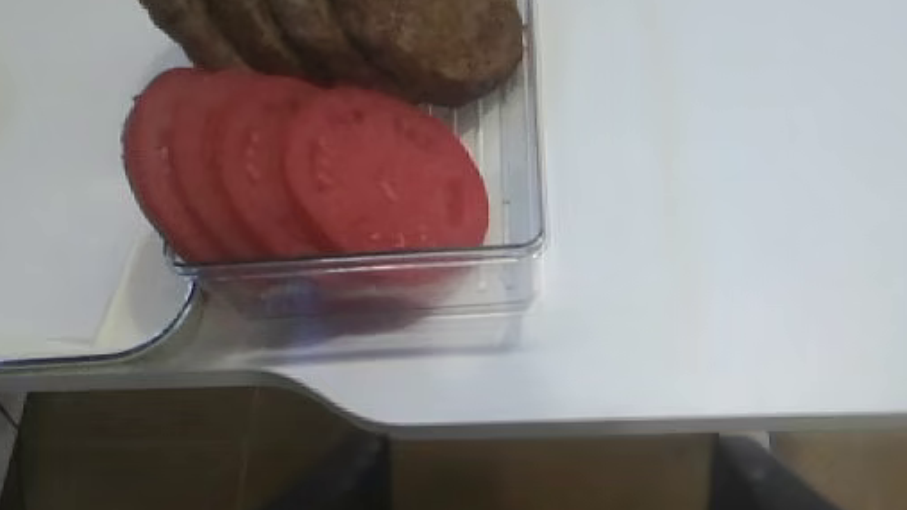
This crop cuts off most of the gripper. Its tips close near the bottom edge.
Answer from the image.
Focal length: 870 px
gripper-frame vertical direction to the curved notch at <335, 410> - down
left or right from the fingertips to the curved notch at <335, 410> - left
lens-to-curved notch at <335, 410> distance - 13.6 inches
